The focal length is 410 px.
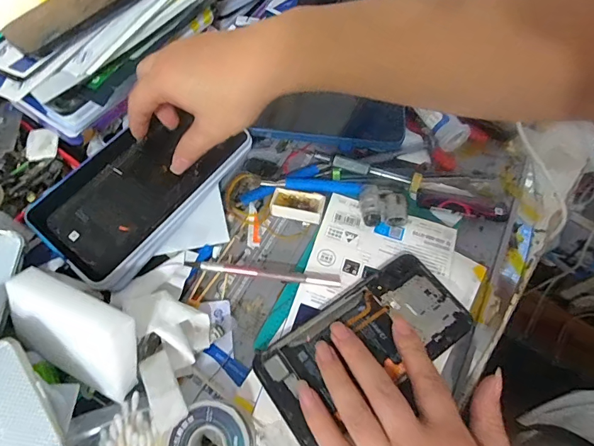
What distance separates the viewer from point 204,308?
32.9cm

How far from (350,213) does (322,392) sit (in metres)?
0.159

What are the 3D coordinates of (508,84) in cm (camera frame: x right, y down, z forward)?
(13.1, -8.7, 26.7)

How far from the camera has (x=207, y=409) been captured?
26.2 cm

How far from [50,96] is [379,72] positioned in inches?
10.03

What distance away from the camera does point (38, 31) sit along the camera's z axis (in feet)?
1.207

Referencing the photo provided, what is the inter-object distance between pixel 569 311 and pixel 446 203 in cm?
68.4

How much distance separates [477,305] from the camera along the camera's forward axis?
34.6 centimetres

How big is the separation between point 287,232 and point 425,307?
13.3 centimetres

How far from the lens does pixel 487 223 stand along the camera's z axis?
0.388m

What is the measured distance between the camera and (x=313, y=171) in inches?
15.83

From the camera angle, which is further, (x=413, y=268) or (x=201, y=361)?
(x=413, y=268)

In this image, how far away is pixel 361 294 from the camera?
330 mm

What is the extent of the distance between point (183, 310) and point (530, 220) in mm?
326

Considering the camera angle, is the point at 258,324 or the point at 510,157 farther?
the point at 510,157

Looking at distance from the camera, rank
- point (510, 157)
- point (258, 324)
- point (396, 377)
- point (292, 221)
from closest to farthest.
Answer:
point (396, 377) < point (258, 324) < point (292, 221) < point (510, 157)

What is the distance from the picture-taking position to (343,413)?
0.879 feet

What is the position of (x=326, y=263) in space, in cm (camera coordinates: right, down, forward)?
(2.4, 3.5, 35.2)

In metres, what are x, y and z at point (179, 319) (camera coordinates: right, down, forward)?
(-0.090, 0.073, 0.303)

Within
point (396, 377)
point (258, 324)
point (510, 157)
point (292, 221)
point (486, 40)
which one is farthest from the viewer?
point (510, 157)

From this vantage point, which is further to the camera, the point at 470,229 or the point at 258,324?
the point at 470,229

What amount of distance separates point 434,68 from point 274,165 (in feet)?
0.607

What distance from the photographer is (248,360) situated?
1.043ft
